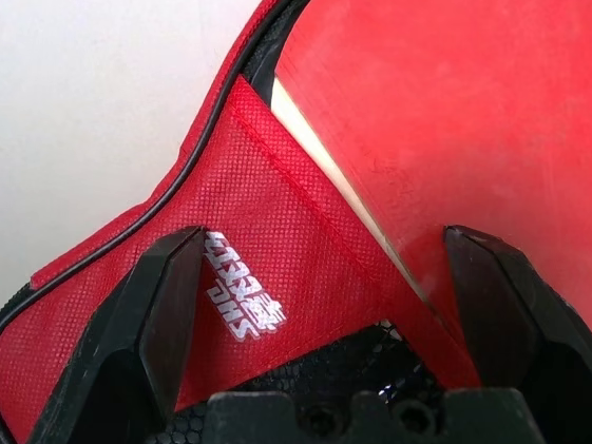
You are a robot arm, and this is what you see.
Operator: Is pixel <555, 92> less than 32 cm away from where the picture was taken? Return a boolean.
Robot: True
